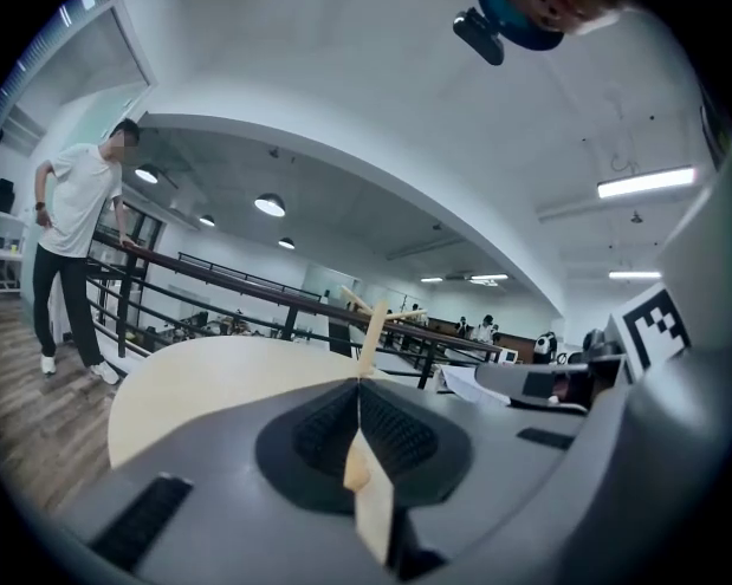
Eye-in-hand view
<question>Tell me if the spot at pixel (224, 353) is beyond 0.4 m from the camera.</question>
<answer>Yes</answer>
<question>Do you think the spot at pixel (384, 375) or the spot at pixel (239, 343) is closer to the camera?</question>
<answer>The spot at pixel (239, 343)</answer>
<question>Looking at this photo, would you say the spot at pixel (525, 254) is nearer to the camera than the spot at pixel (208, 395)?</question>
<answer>No</answer>
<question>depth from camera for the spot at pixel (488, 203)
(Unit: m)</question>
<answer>1.831 m</answer>
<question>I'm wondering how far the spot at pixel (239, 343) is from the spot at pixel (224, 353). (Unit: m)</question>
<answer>0.141 m</answer>
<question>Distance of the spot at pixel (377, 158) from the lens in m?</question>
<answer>1.251 m</answer>
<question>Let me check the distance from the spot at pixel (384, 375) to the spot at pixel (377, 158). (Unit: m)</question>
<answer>1.560 m</answer>
